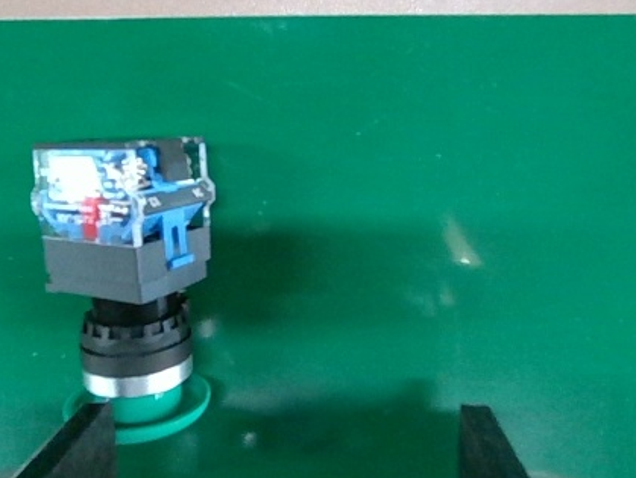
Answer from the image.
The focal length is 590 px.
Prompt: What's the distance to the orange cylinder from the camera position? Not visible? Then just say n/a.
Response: n/a

Prompt: Distance, point x=103, y=240 to the button @ x=131, y=249? Not visible? Then just say n/a.
Response: 0.8cm

Prompt: If I'm looking through this camera, how far away is point x=76, y=56?
Response: 16.3cm

